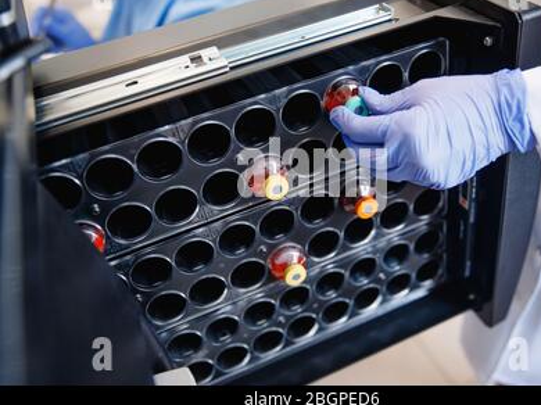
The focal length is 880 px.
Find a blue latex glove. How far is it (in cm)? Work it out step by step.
Position in the image: (440, 128)
Opposite edges: (346, 142), (526, 114)
Span in pixels = √((526 - 346)² + (142 - 114)²) = 182 px
Actual span ≈ 16.5 cm
Distance from the camera = focal length × actual span / span in pixels = 880 × 16.5 / 182 = 79.8 cm
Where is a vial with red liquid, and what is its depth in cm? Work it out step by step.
Position in the image: (268, 178)
Opposite edges: (254, 160), (283, 197)
Span in pixels = √((283 - 254)² + (197 - 160)²) = 47 px
Actual span ≈ 4.3 cm
Distance from the camera = focal length × actual span / span in pixels = 880 × 4.3 / 47 = 80.5 cm
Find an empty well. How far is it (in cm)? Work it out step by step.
Position in the image: (108, 176)
Opposite edges: (85, 182), (133, 172)
Span in pixels = √((133 - 85)² + (182 - 172)²) = 49 px
Actual span ≈ 4.3 cm
Distance from the camera = focal length × actual span / span in pixels = 880 × 4.3 / 49 = 77.2 cm
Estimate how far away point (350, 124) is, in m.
0.777
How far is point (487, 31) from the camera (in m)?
0.799
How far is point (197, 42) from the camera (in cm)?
79.3
